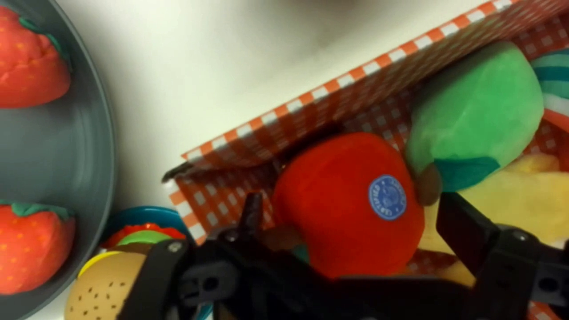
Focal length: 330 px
(1) nearer the camera? the plush apple at <337, 200> or point <484, 195>
Solution: The plush apple at <337, 200>.
(2) How far away does the plush pear at <480, 115> sit from the point where this was shot?
Solution: 0.165 m.
(3) How far back from the lens is point <488, 169>?
Solution: 0.167 m.
(4) Depth-wise, point <478, 166> or point <331, 54>: which comes first?
Solution: Point <478, 166>.
